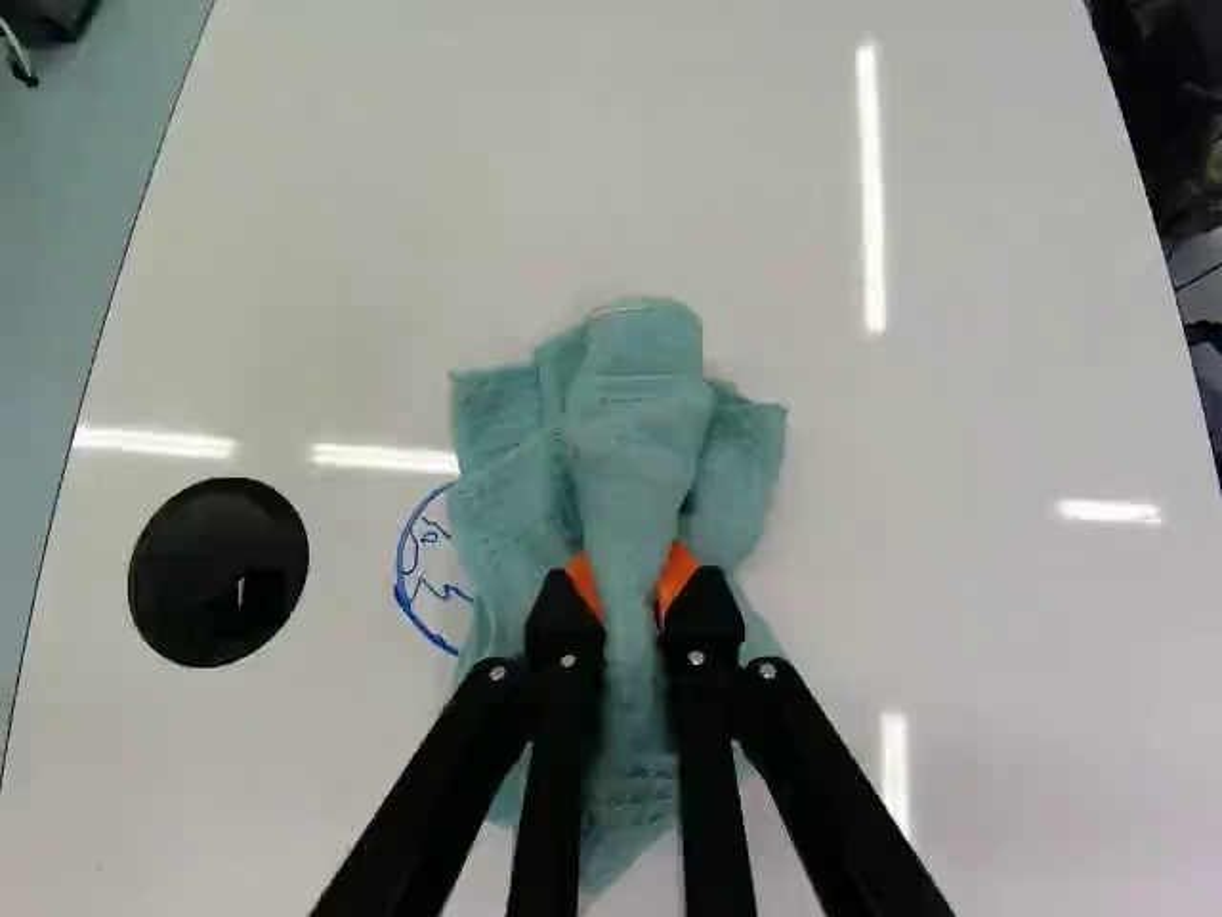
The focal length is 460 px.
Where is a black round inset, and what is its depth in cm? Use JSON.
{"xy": [218, 568], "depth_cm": 21.2}
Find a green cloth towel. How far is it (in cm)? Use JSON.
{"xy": [600, 447], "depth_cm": 15.3}
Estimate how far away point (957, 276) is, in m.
0.245
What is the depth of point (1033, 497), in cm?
22.0
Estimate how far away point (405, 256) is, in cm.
24.7
